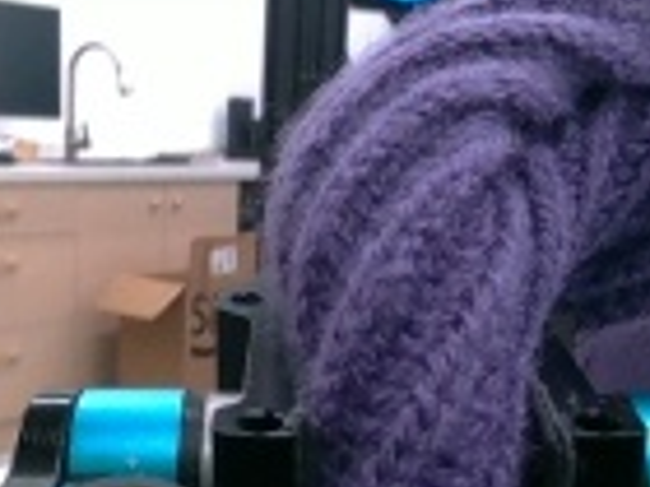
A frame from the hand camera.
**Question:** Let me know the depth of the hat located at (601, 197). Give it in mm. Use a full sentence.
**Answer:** As far as I can tell, the hat located at (601, 197) is 96 millimeters from the camera.

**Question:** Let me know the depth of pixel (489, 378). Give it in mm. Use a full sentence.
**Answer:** As far as I can tell, pixel (489, 378) is 86 millimeters from the camera.

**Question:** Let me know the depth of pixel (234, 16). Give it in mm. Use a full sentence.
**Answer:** As far as I can tell, pixel (234, 16) is 4125 millimeters from the camera.

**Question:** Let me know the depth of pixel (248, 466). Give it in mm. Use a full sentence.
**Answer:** As far as I can tell, pixel (248, 466) is 86 millimeters from the camera.

